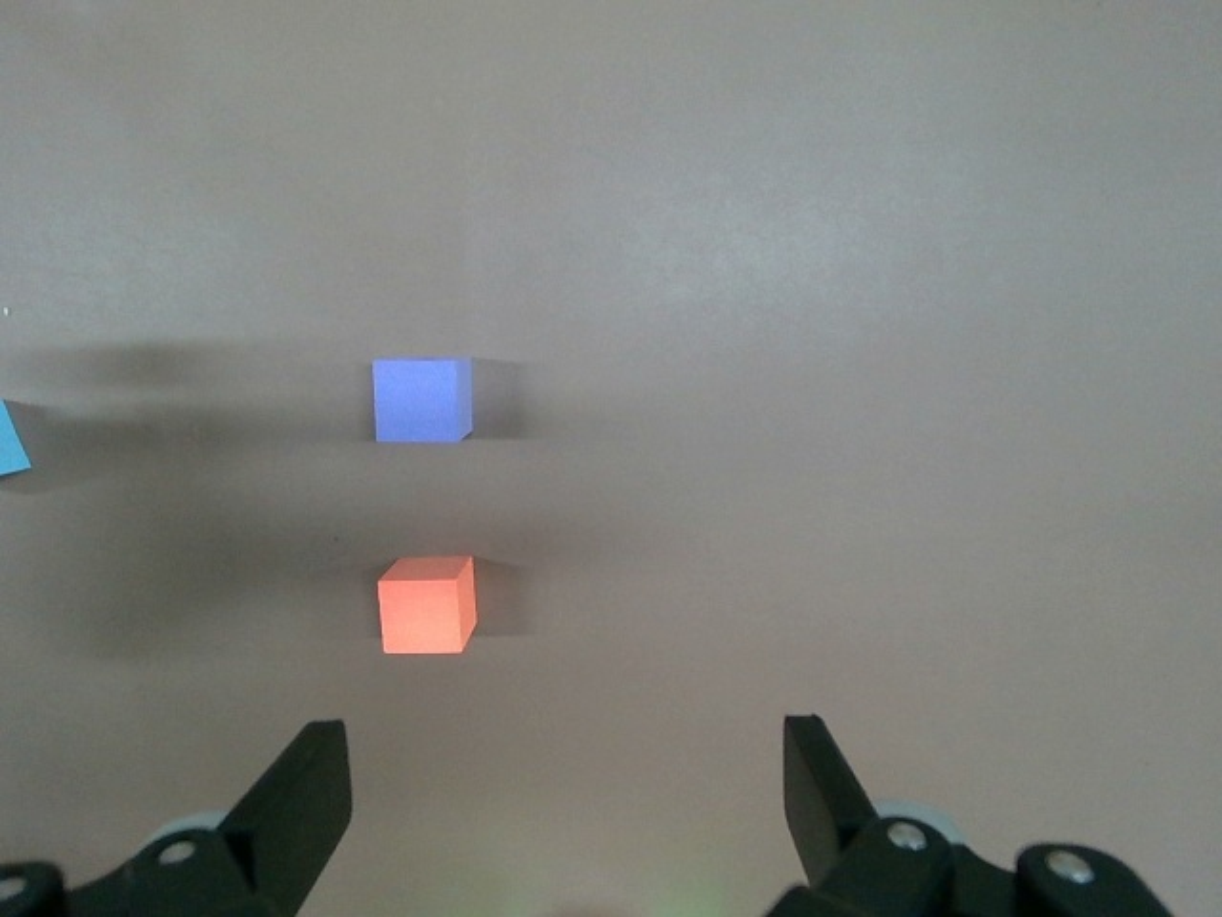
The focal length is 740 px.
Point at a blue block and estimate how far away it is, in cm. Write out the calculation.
Pixel: (422, 396)
Endpoints: (422, 360), (422, 442)
Span in pixels = 442 - 360 = 82 px
True span ≈ 6.0 cm
Depth = focal length × true span / span in pixels = 740 × 6.0 / 82 = 54.1 cm
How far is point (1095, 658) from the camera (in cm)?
63.1
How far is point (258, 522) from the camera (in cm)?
61.9
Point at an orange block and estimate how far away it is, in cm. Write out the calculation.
Pixel: (426, 593)
Endpoints: (425, 559), (429, 653)
Span in pixels = √((429 - 425)² + (653 - 559)²) = 94 px
True span ≈ 7.5 cm
Depth = focal length × true span / span in pixels = 740 × 7.5 / 94 = 59.0 cm
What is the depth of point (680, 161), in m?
0.556
